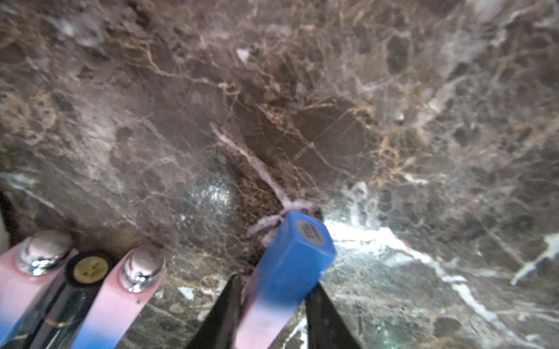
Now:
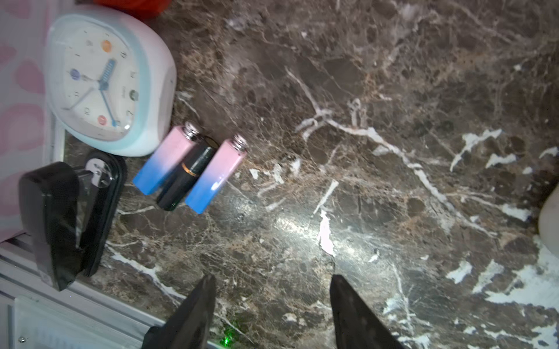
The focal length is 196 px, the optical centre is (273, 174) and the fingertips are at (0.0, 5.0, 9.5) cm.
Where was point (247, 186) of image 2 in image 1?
[179, 308]
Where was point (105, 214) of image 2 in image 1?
out of view
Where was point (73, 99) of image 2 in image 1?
out of view
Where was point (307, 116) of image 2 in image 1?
[266, 212]
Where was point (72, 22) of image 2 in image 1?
out of view
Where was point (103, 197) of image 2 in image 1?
out of view
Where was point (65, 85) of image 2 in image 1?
out of view
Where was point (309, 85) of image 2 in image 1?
[265, 160]
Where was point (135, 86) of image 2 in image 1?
out of view
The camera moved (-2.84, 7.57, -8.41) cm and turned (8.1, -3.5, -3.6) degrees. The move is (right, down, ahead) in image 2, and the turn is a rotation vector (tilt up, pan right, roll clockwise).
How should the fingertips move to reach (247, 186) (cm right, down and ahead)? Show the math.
In image 1: (179, 308)
Lens distortion: small
Corrected for the turn = (179, 308) rotated by (-8.1, 3.5, 3.6) degrees = (174, 342)
Shift in y = 342 - 186 = 156 px
Pixels from centre = 342 - 174 = 168 px
Depth = (focal length * move down - pixels from centre * move ahead) / shift = (196 * 7.57 - 168 * (-8.41)) / 156 = (1483.72 - (-1412.88)) / 156 = 2896.6 / 156 = 18.6 cm
Right of the camera = (x - centre x) * depth / focal length = (247 - 273) * 18.6 / 196 = -2.5 cm
Down from the camera = (y - centre y) * depth / focal length = (186 - 174) * 18.6 / 196 = 1.1 cm
Offset = (right, down, depth) - fingertips = (-2.5, 1.1, 18.6) - (0.0, 5.0, 9.5) = (-2.5, -3.9, 9.1) cm
Between the fingers? no
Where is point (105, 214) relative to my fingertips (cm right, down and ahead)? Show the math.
In image 1: out of view, so can't triangulate
Depth: about 21.0 cm
Right of the camera: about -18.0 cm
Down from the camera: about 4.1 cm
Offset = (right, down, depth) - fingertips = (-18.0, 4.1, 21.0) - (0.0, 5.0, 9.5) = (-18.0, -0.9, 11.5) cm
Between the fingers? no
